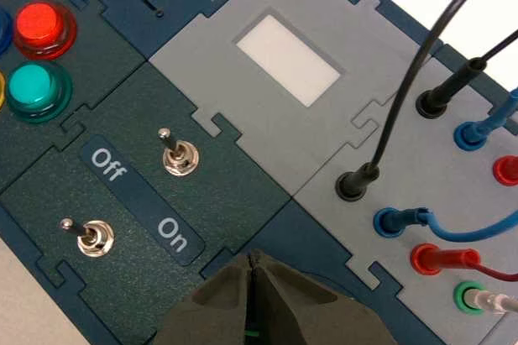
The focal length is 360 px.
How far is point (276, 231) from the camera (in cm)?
16.1
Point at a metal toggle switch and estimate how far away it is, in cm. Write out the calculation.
Pixel: (95, 237)
Edges: (85, 254), (88, 221)
Span in pixels = √((88 - 85)² + (254 - 221)²) = 33 px
Physical span ≈ 1.5 cm
Depth = focal length × physical span / span in pixels = 360 × 1.5 / 33 = 16.4 cm
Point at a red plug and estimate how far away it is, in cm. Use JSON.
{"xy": [446, 258], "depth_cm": 13.5}
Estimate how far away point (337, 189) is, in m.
0.162
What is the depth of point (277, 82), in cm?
17.3
